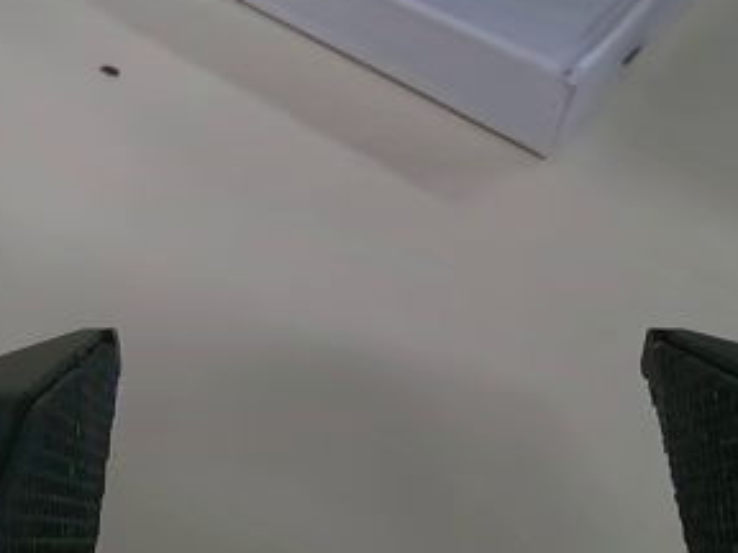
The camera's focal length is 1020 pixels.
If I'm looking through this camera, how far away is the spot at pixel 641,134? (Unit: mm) 204 mm.
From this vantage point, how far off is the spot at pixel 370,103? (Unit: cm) 20.7 cm.
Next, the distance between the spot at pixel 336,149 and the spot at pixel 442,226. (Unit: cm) 2.7 cm.
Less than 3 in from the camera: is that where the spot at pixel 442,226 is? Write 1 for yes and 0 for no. 0
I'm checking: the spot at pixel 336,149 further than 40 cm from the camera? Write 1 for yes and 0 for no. 0
